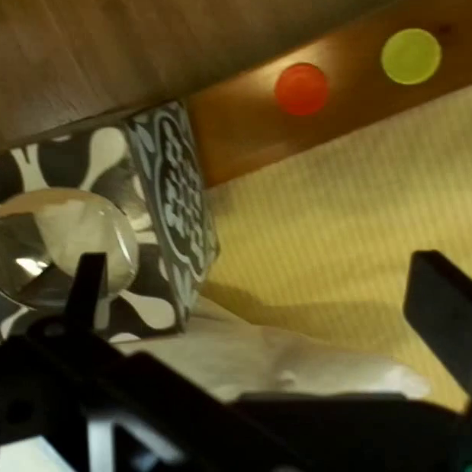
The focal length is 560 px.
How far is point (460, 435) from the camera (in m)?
0.08
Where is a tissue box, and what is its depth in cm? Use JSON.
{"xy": [120, 158], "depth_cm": 26.4}
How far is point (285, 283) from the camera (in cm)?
49.5
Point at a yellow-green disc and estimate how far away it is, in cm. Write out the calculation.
Location: (412, 47)
Edge pixels: (411, 28), (411, 84)
Span in the image = 84 - 28 = 56 px
Real span ≈ 3.2 cm
Distance = focal length × real span / span in the image = 560 × 3.2 / 56 = 32.0 cm
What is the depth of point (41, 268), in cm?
29.8
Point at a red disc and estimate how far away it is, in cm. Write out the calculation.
Location: (300, 85)
Edge pixels: (274, 89), (328, 89)
Span in the image = 328 - 274 = 54 px
Real span ≈ 3.3 cm
Distance = focal length × real span / span in the image = 560 × 3.3 / 54 = 34.2 cm
